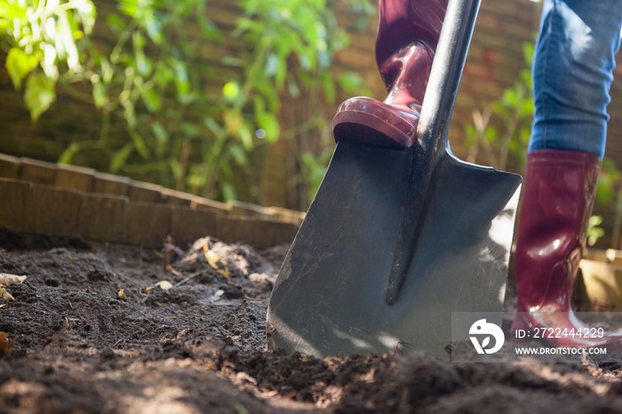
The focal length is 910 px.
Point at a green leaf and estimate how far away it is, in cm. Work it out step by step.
Position in the image: (38, 95)
Edge pixels: (35, 122), (41, 75)
Apparent size = √((41 − 35)² + (122 − 75)²) = 47 px
Actual size ≈ 9.1 cm
Depth = focal length × actual size / apparent size = 910 × 9.1 / 47 = 176.2 cm
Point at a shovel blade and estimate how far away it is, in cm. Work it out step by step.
Position in the image: (367, 250)
Edge pixels: (267, 326), (520, 182)
Apparent size = √((520 − 267)² + (326 − 182)²) = 291 px
Actual size ≈ 35.9 cm
Depth = focal length × actual size / apparent size = 910 × 35.9 / 291 = 112.3 cm
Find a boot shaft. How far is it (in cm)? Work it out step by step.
Position in the image: (553, 225)
Edge pixels: (537, 308), (565, 152)
Apparent size = √((565 − 537)² + (308 − 152)²) = 158 px
Actual size ≈ 22.0 cm
Depth = focal length × actual size / apparent size = 910 × 22.0 / 158 = 126.7 cm
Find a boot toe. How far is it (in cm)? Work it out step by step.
Position in the image: (375, 123)
Edge pixels: (334, 117), (416, 131)
Apparent size = √((416 − 334)² + (131 − 117)²) = 83 px
Actual size ≈ 10.5 cm
Depth = focal length × actual size / apparent size = 910 × 10.5 / 83 = 115.1 cm
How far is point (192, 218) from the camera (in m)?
1.55
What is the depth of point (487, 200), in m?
1.14
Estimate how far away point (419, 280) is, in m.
1.12
